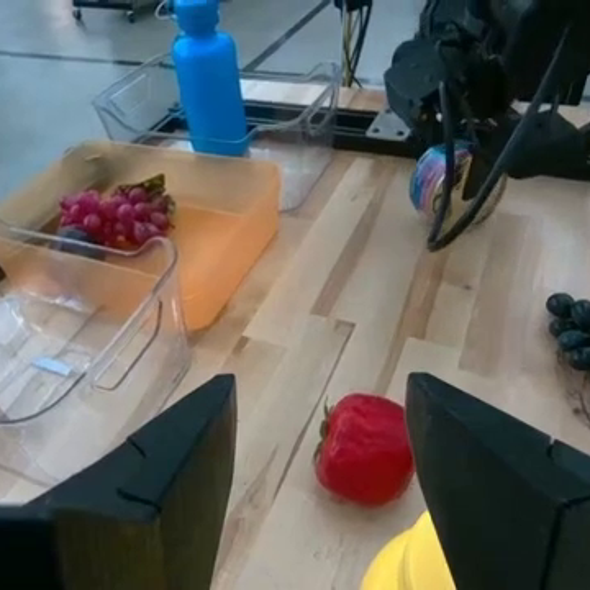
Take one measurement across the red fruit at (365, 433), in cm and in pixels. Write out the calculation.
Actual size ~ 6.5 cm
Edges: (365, 394), (365, 503)
Size in pixels = 503 - 394 = 109 px
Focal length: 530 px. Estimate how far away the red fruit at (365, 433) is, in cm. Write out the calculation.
Depth = focal length * actual size / size in pixels = 530 * 6.5 / 109 = 31.6 cm
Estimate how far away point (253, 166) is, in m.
0.53
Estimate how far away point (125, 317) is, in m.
0.48
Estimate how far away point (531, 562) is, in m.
0.06
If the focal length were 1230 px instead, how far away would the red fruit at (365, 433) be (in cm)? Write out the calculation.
Depth = focal length * actual size / size in pixels = 1230 * 6.5 / 109 = 73.3 cm
